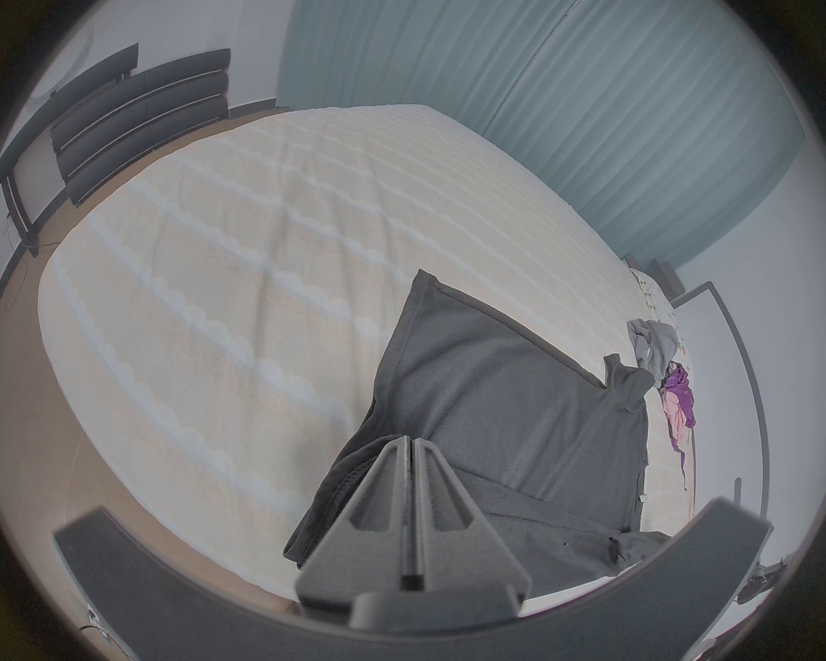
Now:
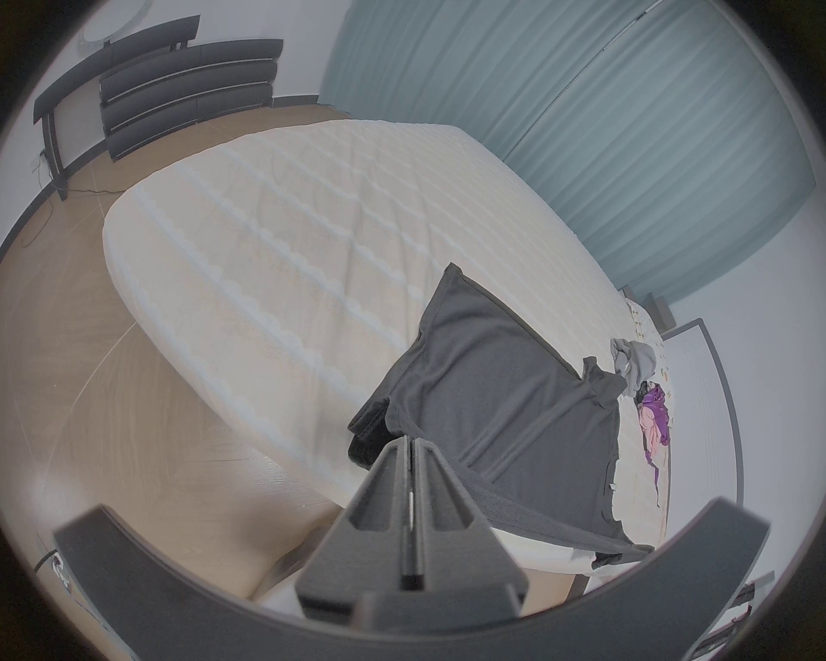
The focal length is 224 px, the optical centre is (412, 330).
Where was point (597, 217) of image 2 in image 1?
[590, 184]
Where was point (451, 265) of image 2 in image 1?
[420, 274]
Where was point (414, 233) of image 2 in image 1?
[365, 235]
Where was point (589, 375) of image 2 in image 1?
[613, 378]
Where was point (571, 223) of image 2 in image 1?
[562, 194]
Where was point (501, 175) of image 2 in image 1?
[480, 149]
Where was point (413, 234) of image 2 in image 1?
[362, 237]
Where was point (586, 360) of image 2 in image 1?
[608, 360]
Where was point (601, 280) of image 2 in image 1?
[604, 253]
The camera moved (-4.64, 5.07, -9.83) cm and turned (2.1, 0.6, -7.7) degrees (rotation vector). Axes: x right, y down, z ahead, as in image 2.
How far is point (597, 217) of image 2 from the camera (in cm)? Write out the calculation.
In image 1: (590, 184)
Lens distortion: too large to triangulate
Estimated depth ≈ 113.2 cm
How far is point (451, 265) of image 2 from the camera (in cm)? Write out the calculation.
In image 1: (420, 274)
Lens distortion: small
Corrected for the turn = (420, 274) rotated by (-2.1, -0.6, 7.7) degrees = (424, 284)
Parallax in x = 424 − 451 = -27 px
Pixels from centre = 424 − 412 = 12 px
Depth = (focal length × move right − pixels from centre × move ahead) / parallax = (224 × (-4.64) − 12 × (-9.83)) / (-27) = (-1039.36 − (-117.96)) / (-27) = -921.4 / (-27) = 34.1 cm
